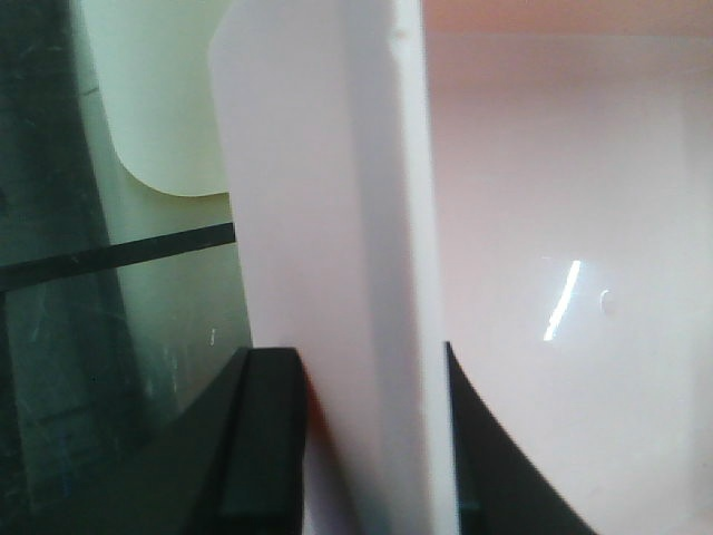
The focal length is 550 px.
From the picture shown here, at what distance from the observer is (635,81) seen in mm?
232

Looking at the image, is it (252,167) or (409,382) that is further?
(252,167)

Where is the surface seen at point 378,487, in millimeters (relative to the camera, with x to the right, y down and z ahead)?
(5, 36, 81)

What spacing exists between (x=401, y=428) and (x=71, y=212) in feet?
0.95

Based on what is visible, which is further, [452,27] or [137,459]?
[452,27]

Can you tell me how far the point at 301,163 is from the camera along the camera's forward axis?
10.0cm

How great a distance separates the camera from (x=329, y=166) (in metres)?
0.09

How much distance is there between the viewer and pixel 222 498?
7.0 cm

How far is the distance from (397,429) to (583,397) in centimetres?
17.8

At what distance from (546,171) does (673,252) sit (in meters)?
0.07

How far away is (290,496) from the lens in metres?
0.07

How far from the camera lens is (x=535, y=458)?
0.657 ft

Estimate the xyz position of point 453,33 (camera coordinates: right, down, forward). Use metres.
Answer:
(0.039, -0.075, 0.198)

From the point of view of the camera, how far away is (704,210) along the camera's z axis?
24.4 cm

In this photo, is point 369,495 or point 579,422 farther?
point 579,422

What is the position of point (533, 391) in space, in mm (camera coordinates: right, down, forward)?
(74, 58, 215)

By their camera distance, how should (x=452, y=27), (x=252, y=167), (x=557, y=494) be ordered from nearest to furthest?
(x=557, y=494) < (x=252, y=167) < (x=452, y=27)

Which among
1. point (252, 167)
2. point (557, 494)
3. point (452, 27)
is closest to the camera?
point (557, 494)

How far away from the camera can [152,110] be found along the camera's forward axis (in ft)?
0.93

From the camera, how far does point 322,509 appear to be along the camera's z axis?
0.346ft

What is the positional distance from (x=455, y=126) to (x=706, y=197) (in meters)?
0.13

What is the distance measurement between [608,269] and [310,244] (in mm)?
173

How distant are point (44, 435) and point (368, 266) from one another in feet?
0.84
